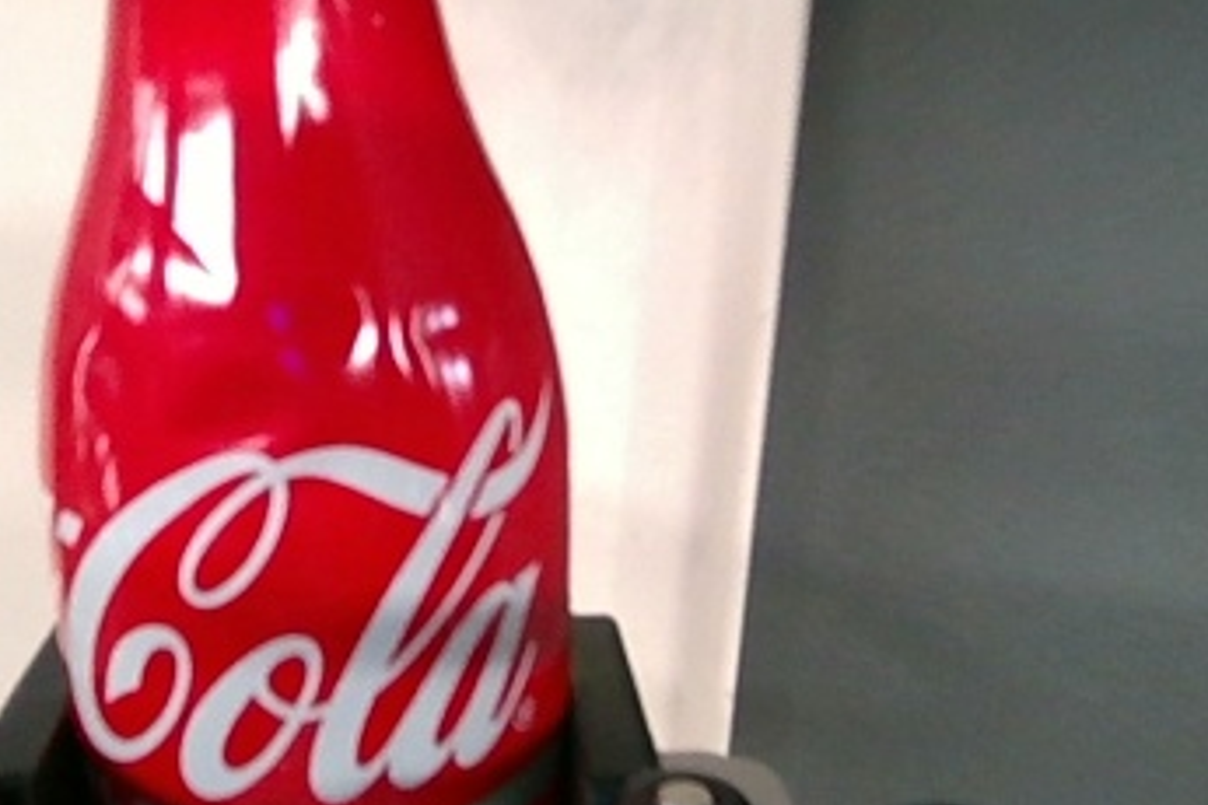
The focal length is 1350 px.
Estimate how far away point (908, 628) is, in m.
0.260
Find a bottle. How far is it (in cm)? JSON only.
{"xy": [306, 411], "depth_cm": 10.7}
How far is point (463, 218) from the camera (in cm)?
11.4
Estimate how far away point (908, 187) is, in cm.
25.6
